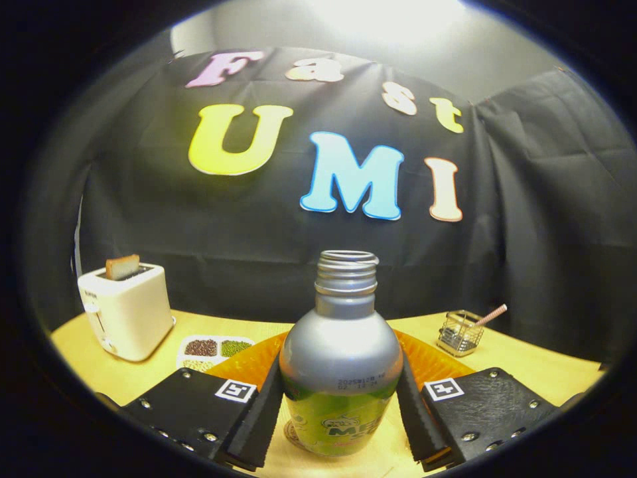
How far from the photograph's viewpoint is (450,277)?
0.724m

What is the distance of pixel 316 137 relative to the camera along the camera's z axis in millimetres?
609

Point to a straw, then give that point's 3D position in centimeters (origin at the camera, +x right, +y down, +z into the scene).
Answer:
(493, 315), at (36.2, 18.2, 32.0)

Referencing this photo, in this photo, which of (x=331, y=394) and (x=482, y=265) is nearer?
(x=331, y=394)

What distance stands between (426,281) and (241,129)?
85.7cm

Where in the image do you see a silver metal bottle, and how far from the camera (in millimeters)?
(340,345), 86 millimeters

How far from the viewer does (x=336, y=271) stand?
0.314 ft

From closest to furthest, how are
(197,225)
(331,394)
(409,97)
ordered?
(331,394), (197,225), (409,97)

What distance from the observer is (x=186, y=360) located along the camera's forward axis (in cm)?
28.3

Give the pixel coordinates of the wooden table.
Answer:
(527, 372)

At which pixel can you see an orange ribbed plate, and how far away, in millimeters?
[434,365], 82 millimeters

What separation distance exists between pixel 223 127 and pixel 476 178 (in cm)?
101.2

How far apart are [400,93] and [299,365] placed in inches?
40.08

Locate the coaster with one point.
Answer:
[291, 435]

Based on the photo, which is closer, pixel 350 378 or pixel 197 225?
pixel 350 378

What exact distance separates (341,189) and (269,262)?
320mm

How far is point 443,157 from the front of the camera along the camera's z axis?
70.3cm

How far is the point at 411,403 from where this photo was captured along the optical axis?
0.191 ft

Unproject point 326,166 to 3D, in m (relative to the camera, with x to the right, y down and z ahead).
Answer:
(0.020, -0.249, 0.618)

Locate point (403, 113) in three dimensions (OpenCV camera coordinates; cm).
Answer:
(30.9, -57.0, 66.6)

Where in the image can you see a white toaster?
(126, 309)

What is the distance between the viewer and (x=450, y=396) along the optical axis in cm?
4.9

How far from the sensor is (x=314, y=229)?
0.618 metres
